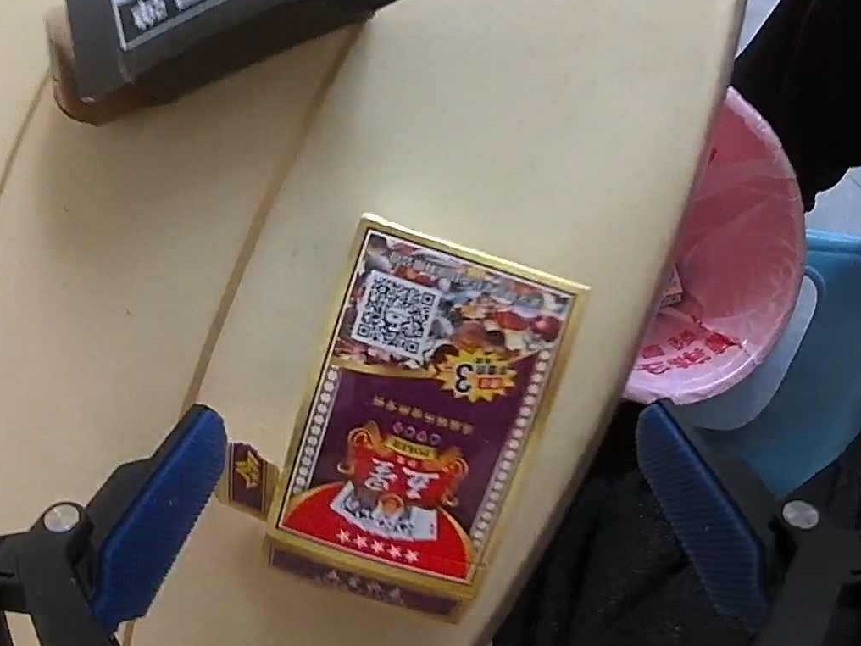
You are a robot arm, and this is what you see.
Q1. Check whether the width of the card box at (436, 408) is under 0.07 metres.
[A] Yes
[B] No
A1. A

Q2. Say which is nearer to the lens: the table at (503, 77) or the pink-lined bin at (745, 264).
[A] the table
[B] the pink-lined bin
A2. A

